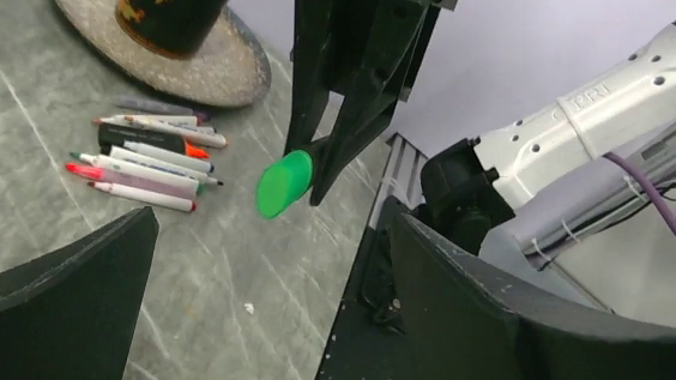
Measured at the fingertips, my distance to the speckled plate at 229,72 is 448 millimetres.
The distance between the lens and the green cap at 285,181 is 201 millimetres.
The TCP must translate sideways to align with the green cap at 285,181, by 3 millimetres right.
